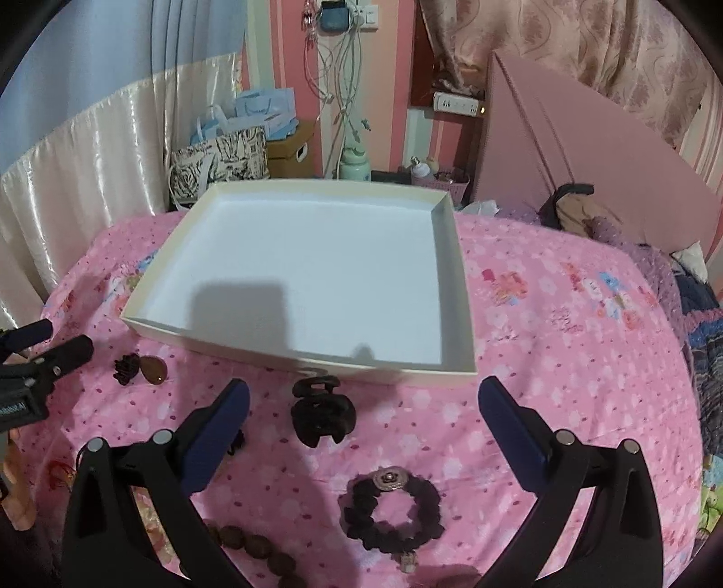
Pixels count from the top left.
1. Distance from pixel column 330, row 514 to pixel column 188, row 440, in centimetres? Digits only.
13.8
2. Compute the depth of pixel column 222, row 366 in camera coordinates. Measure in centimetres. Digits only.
21.5
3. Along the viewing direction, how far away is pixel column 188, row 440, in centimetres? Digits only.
6.3
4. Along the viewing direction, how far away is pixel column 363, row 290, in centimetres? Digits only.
26.9
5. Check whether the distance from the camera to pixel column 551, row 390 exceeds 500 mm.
Nope.
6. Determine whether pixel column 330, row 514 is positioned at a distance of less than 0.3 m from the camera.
Yep.
